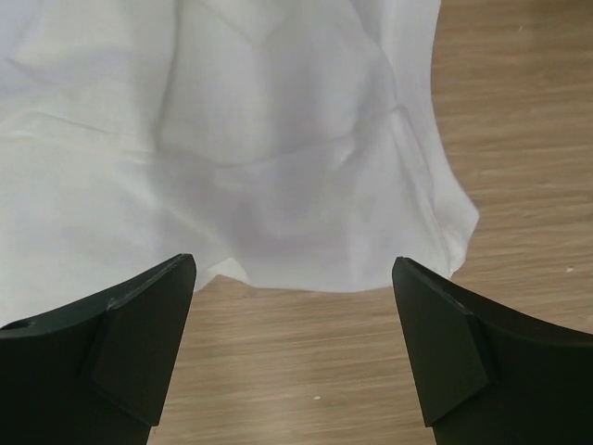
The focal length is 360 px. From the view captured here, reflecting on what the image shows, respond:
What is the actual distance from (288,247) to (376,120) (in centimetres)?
8.6

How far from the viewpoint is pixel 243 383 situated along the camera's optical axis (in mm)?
238

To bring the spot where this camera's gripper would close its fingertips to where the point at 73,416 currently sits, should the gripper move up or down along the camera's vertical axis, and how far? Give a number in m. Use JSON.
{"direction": "down", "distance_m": 0.022}

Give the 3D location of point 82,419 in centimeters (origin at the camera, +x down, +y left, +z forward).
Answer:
(4.2, 4.6, 7.6)

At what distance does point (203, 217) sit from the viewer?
0.666 feet

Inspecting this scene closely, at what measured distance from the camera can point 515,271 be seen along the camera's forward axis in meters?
0.23

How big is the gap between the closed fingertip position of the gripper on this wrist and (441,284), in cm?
6.0

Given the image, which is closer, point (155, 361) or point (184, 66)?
point (155, 361)

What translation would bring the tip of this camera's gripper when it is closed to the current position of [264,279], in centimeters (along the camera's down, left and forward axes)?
(1.6, 1.7, 6.7)

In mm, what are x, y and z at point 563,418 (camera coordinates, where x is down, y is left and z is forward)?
(32, -44, 59)

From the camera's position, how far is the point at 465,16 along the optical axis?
182 millimetres

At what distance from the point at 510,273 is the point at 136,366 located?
0.22 meters

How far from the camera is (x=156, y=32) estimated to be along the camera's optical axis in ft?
0.57

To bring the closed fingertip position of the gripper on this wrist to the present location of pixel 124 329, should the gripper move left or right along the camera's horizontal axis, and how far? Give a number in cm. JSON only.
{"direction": "left", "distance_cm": 4.1}

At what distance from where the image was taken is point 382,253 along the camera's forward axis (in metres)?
0.22

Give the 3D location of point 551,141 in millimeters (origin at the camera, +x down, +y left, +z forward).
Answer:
(-46, -145, 204)

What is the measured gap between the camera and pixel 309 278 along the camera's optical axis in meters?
0.22

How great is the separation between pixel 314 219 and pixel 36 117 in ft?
0.50

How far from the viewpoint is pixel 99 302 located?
9.3 cm

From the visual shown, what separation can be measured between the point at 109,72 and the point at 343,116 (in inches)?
4.70

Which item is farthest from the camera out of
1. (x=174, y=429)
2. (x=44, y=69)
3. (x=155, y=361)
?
(x=174, y=429)

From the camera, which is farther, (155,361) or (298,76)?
(298,76)

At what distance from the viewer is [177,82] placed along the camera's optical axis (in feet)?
0.59

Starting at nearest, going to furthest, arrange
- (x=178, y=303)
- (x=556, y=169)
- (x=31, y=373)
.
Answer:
(x=31, y=373)
(x=178, y=303)
(x=556, y=169)

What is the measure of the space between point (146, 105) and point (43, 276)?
11.6 centimetres

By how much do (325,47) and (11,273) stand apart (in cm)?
21.3

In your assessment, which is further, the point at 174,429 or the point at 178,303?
the point at 174,429
